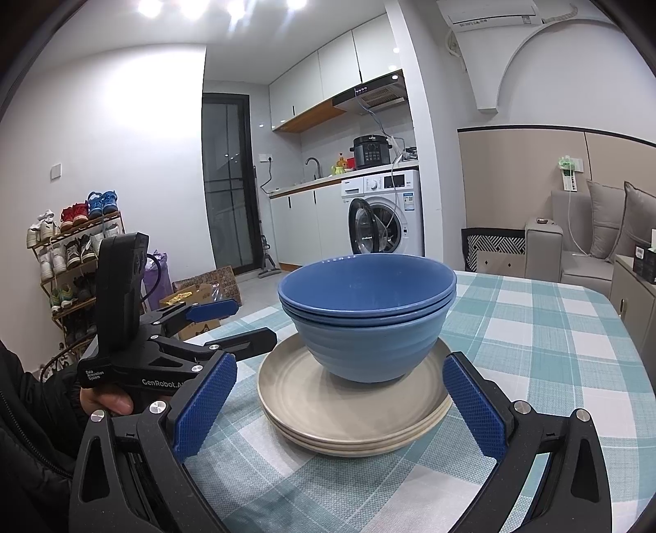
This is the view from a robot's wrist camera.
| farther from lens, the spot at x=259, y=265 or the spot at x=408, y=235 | the spot at x=259, y=265 |
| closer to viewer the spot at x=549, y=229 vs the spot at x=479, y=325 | the spot at x=479, y=325 |
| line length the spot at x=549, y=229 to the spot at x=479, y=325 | 0.88 m |
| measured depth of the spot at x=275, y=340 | 0.18 m |
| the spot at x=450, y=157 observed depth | 1.44 m |
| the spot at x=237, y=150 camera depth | 2.31 m |
